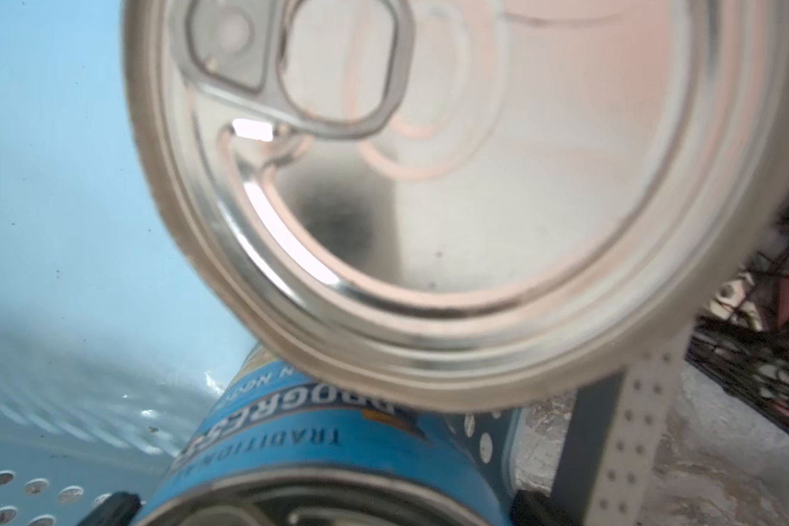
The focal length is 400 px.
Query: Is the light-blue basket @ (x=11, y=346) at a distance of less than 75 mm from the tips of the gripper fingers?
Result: nope
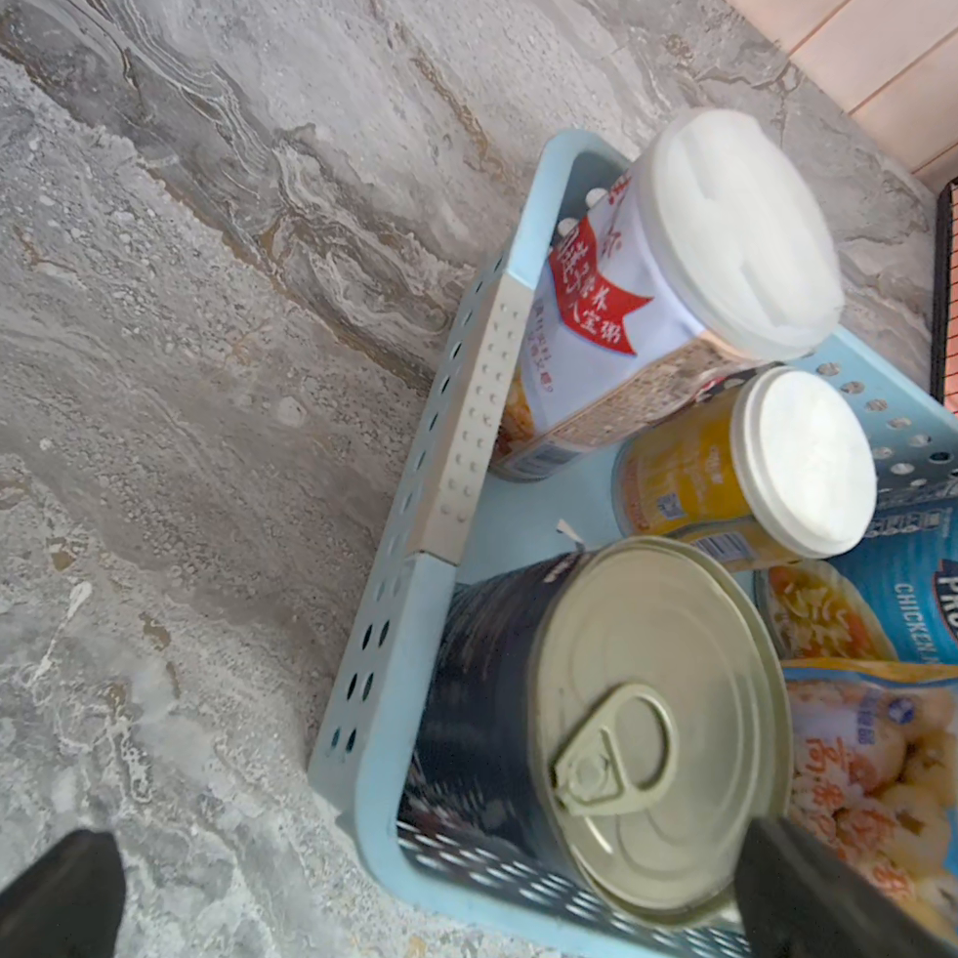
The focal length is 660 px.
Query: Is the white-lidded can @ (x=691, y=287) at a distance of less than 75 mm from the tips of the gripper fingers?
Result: nope
